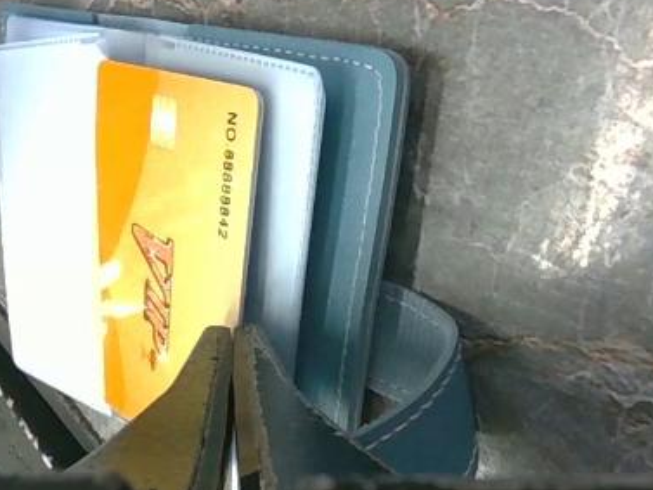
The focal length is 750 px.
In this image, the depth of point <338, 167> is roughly 13.7 centimetres.
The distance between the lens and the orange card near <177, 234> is 15.9 centimetres.
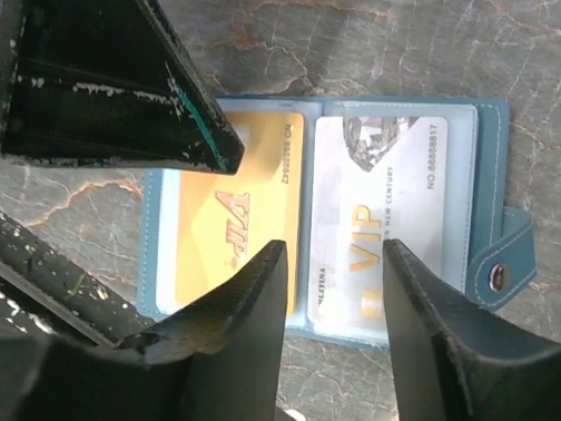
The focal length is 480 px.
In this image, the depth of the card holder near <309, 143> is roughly 20.1 centimetres.
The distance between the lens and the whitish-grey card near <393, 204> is 18.3 centimetres.
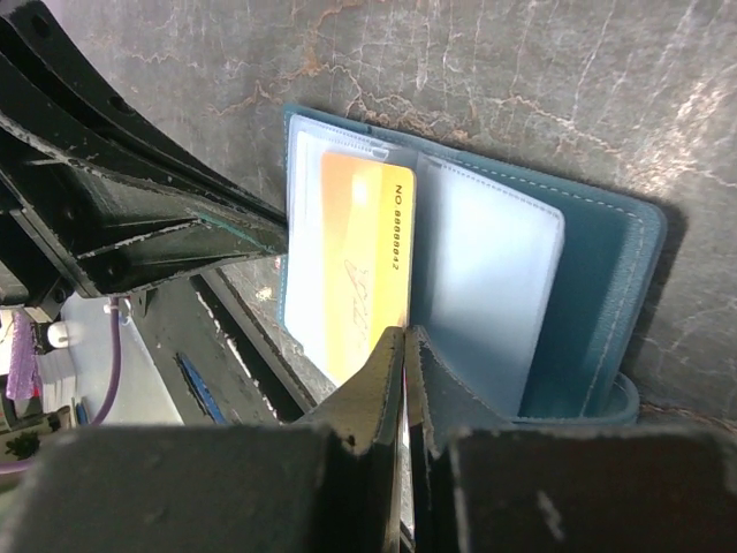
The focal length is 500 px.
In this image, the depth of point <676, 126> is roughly 9.9 centimetres.
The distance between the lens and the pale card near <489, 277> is 13.3 centimetres.
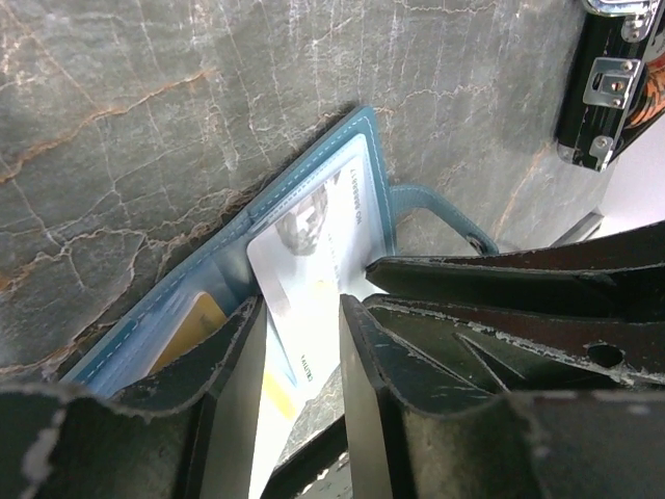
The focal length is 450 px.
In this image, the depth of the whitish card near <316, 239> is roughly 15.3 centimetres.
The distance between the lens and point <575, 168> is 40.8 centimetres.
